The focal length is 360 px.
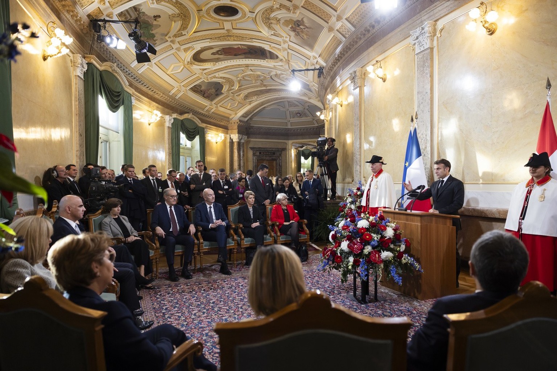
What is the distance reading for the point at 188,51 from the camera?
34.8 feet

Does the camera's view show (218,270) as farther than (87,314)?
Yes

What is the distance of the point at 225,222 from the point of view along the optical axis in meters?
5.33

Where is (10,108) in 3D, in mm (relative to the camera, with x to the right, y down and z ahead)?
(-2994, -856, 4004)

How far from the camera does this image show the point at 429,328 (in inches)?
52.3

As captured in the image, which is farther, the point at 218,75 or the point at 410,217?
the point at 218,75

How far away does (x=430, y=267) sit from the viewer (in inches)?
144

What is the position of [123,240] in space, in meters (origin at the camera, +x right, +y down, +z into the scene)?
(-1.75, 0.62, 4.05)

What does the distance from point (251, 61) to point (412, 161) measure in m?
8.29

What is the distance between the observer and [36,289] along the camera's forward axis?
1.19 m

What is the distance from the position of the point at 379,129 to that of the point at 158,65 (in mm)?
7025

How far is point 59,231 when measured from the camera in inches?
124

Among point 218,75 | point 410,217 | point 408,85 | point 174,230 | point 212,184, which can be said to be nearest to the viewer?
point 410,217

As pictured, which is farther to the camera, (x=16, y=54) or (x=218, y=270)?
(x=218, y=270)

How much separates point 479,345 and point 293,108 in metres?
18.1

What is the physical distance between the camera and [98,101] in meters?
7.66

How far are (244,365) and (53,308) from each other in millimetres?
667

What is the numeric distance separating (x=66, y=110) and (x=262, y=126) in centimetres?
1291

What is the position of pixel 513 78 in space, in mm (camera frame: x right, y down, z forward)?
(2853, -1296, 4352)

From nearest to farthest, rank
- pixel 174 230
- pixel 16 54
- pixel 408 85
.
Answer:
pixel 16 54
pixel 174 230
pixel 408 85

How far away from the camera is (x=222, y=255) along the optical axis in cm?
504

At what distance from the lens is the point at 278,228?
229 inches

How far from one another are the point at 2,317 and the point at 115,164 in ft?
29.6
